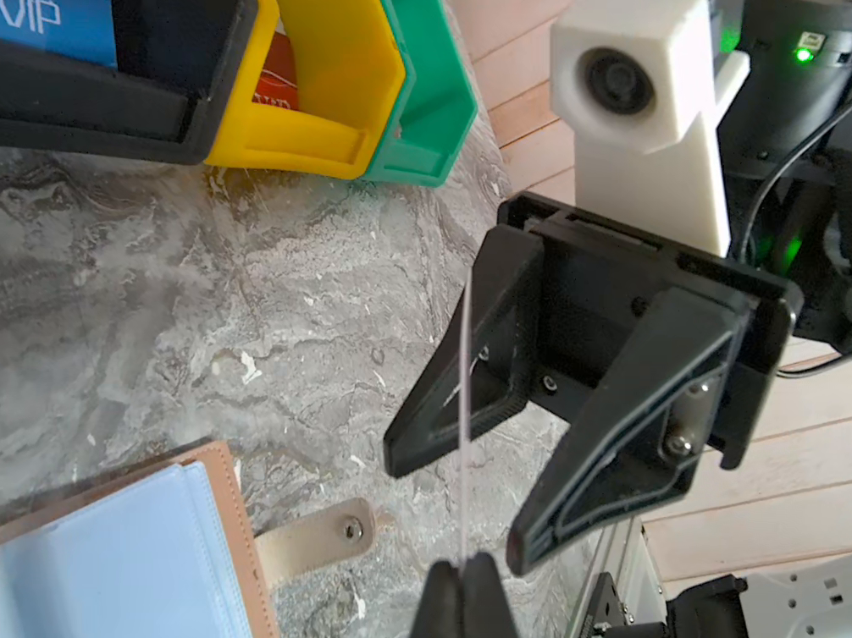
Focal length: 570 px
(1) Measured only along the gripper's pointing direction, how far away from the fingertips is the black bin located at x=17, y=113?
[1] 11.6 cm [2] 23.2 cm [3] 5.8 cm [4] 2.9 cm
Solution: [1]
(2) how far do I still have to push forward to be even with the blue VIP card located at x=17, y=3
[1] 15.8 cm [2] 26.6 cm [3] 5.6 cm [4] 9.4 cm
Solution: [1]
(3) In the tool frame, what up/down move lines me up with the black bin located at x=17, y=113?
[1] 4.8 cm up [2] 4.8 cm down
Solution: [1]
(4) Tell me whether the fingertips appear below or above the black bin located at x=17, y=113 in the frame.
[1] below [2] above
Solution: [1]
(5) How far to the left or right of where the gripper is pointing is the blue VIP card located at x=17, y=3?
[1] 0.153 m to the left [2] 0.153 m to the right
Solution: [1]
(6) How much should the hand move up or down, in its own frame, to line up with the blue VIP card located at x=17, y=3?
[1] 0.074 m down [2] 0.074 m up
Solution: [2]
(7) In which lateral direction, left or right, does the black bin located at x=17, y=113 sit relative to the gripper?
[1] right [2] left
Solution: [2]
